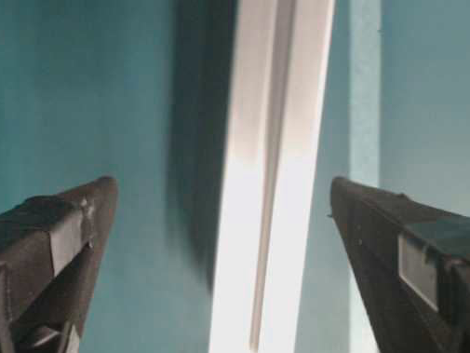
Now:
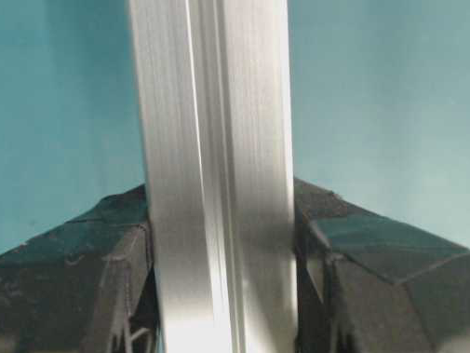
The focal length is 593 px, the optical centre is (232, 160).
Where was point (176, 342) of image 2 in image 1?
out of view
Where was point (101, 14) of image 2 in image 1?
[173, 26]
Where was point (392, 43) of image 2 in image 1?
out of view
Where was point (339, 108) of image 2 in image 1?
[453, 140]
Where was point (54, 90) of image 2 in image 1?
[113, 115]
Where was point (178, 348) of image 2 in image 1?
out of view
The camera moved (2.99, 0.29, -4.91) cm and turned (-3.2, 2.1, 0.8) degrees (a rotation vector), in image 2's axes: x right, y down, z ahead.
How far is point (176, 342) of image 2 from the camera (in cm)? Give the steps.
Same point in image 1: out of view, so can't triangulate
Depth by eye ~ 12.5 cm
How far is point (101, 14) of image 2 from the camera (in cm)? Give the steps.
Same point in image 1: (173, 26)
Lens distortion: small
With the camera's turn undone = (173, 26) rotated by (3.2, -2.1, -0.8) degrees = (148, -9)
Parallax in x = 148 - 101 = 47 px
Pixels from centre = 148 - 232 = -84 px
Depth = (focal length * move right - pixels from centre * move ahead) / parallax = (593 * 2.99 - (-84) * (-4.91)) / 47 = (1773.07 - 412.44) / 47 = 1360.63 / 47 = 28.9 cm
